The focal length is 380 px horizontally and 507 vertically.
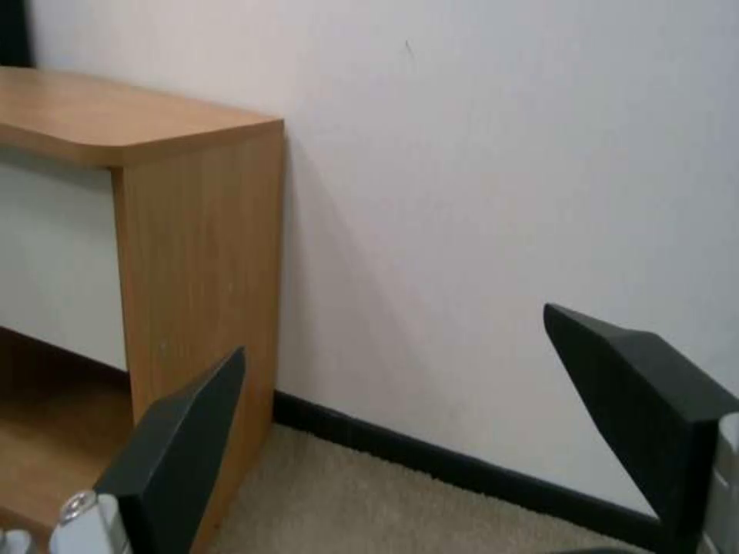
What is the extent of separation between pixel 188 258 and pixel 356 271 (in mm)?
286

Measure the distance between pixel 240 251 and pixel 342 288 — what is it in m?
0.189

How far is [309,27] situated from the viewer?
1.779ft

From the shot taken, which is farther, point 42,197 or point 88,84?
point 88,84

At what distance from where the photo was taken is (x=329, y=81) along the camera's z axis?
0.556 metres

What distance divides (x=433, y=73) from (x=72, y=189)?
1.412ft

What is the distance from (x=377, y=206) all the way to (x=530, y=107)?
24.1 centimetres

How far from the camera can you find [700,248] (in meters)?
0.505

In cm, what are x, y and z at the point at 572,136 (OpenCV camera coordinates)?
(27.6, -14.6, 50.5)

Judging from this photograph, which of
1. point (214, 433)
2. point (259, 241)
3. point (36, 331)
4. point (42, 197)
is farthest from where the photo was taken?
point (259, 241)

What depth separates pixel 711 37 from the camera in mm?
445

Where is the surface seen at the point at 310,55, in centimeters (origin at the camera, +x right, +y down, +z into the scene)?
(-8.7, -24.9, 55.2)

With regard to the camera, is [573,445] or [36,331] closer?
[36,331]

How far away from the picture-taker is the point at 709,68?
1.486 ft

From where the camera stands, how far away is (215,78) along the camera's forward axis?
592mm

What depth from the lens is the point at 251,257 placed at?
1.775ft

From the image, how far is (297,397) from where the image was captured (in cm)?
72.4

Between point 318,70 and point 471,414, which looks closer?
point 318,70

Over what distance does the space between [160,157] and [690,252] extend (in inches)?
25.93

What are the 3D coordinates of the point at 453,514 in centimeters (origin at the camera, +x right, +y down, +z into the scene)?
(14.4, 30.5, 64.3)

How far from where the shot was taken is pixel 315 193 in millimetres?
606

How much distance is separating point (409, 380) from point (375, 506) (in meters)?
0.170

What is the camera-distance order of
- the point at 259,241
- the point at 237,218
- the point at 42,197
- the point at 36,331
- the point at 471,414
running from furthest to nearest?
the point at 471,414
the point at 259,241
the point at 237,218
the point at 36,331
the point at 42,197
